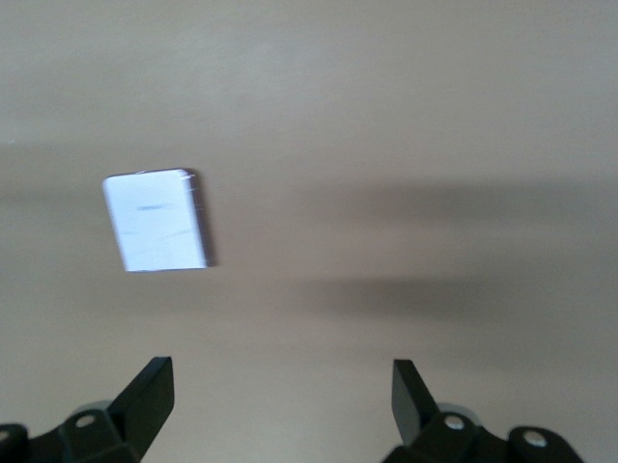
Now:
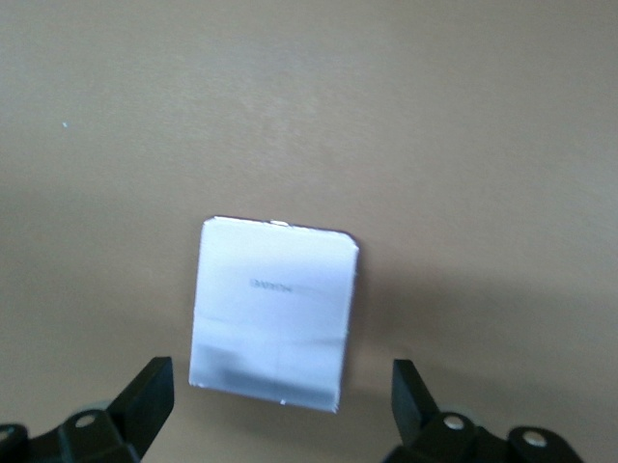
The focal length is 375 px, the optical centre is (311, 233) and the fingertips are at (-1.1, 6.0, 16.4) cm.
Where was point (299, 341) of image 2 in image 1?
[172, 234]
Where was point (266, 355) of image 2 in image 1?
[158, 246]
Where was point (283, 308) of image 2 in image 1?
[158, 218]
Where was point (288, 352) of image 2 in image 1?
[168, 241]
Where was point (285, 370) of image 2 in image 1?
[170, 252]
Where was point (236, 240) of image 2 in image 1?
[123, 187]
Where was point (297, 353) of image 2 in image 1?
[173, 241]
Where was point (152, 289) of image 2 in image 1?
[96, 227]
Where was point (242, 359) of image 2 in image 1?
[148, 251]
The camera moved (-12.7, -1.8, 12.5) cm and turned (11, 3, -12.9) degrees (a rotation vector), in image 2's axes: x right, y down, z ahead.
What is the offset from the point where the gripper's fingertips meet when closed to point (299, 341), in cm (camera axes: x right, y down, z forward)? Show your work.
Same point in image 1: (172, 234)
Lens distortion: small
Corrected for the turn = (172, 234) rotated by (-11, -3, 12.9) degrees = (143, 272)
Parallax in x = 143 - 299 = -156 px
Pixels from centre = 143 - 311 = -168 px
Depth = (focal length × move right - pixels from centre × move ahead) / parallax = (375 × (-12.7) - (-168) × 12.5) / (-156) = (-4762.5 - (-2100)) / (-156) = -2662.5 / (-156) = 17.1 cm
Right of the camera = (x - centre x) × depth / focal length = (299 - 311) × 17.1 / 375 = -0.5 cm
Down from the camera = (y - centre y) × depth / focal length = (341 - 233) × 17.1 / 375 = 4.9 cm
From the fingertips = (right, down, depth) - fingertips = (-0.5, 4.9, 17.1) - (-1.1, 6.0, 16.4) = (0.6, -1.1, 0.7) cm
If I closed now, would that point be between the fingertips? maybe
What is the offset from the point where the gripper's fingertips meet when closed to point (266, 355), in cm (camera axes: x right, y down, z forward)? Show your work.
Same point in image 1: (158, 246)
Lens distortion: small
Corrected for the turn = (158, 246) rotated by (-11, -3, 12.9) degrees = (125, 281)
Parallax in x = 125 - 266 = -141 px
Pixels from centre = 125 - 311 = -186 px
Depth = (focal length × move right - pixels from centre × move ahead) / parallax = (375 × (-12.7) - (-186) × 12.5) / (-141) = (-4762.5 - (-2325)) / (-141) = -2437.5 / (-141) = 17.3 cm
Right of the camera = (x - centre x) × depth / focal length = (266 - 311) × 17.3 / 375 = -2.1 cm
Down from the camera = (y - centre y) × depth / focal length = (355 - 233) × 17.3 / 375 = 5.6 cm
From the fingertips = (right, down, depth) - fingertips = (-2.1, 5.6, 17.3) - (-1.1, 6.0, 16.4) = (-1.0, -0.4, 0.9) cm
If I closed now, would that point be between the fingertips? maybe
